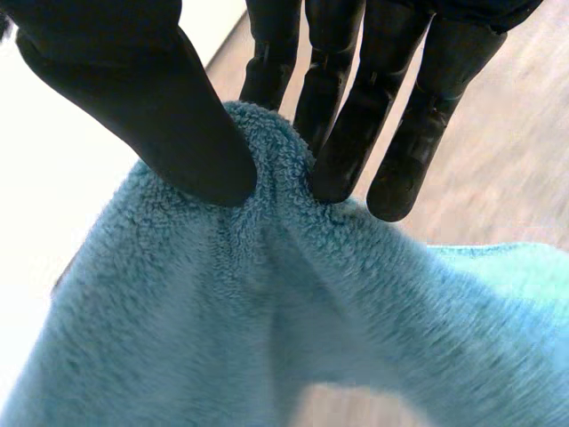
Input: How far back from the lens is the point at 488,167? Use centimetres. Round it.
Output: 60cm
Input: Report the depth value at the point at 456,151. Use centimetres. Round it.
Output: 63cm
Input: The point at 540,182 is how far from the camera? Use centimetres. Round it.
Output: 57cm
